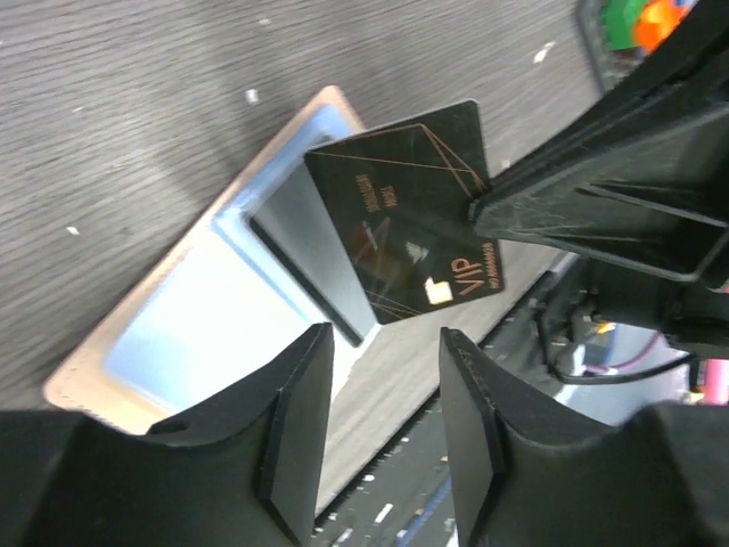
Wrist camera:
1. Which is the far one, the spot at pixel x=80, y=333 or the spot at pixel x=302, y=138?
The spot at pixel x=302, y=138
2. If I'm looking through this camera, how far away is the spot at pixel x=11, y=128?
5.7 inches
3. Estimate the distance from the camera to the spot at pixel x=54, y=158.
6.0 inches
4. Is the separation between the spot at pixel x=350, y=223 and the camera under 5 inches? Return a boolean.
False
